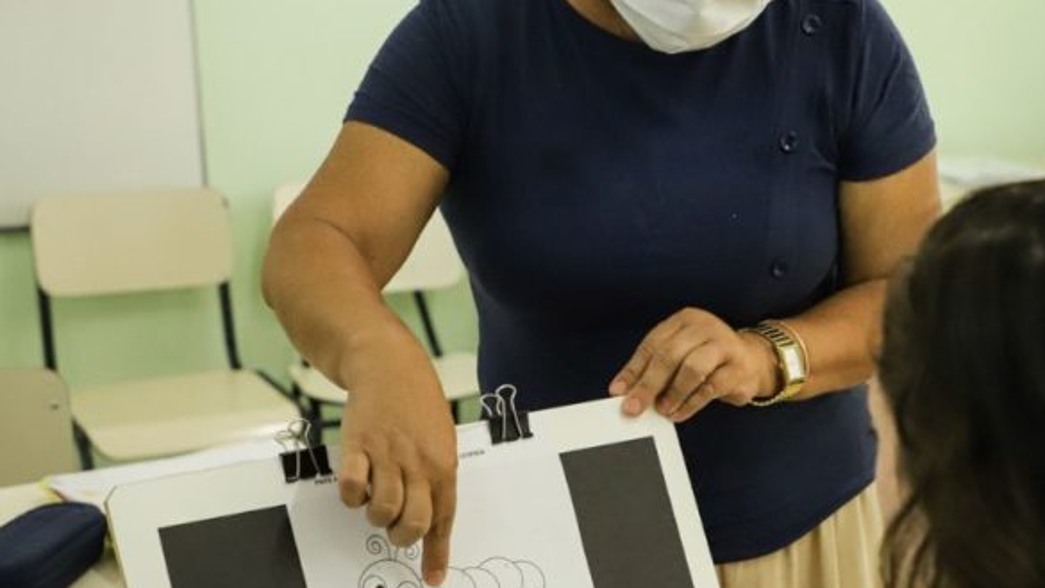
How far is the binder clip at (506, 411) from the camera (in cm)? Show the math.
Endpoints: (496, 387), (517, 441)
Physical size: about 4.4 cm
Size in pixels = sqrt((517 - 496)^2 + (441 - 387)^2) = 58 px
Focal length: about 1560 px
Distance from the camera = focal length * physical size / size in pixels = 1560 * 4.4 / 58 = 118.3 cm
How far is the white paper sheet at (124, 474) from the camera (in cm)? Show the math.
Endpoints: (52, 492), (283, 448)
Physical size: about 27.0 cm
Size in pixels = sqrt((283 - 52)^2 + (492 - 448)^2) = 235 px
Distance from the camera = focal length * physical size / size in pixels = 1560 * 27.0 / 235 = 179.2 cm
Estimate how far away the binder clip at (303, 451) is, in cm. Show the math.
Endpoints: (305, 418), (305, 481)
Physical size: about 4.5 cm
Size in pixels = 481 - 418 = 63 px
Distance from the camera = focal length * physical size / size in pixels = 1560 * 4.5 / 63 = 111.4 cm
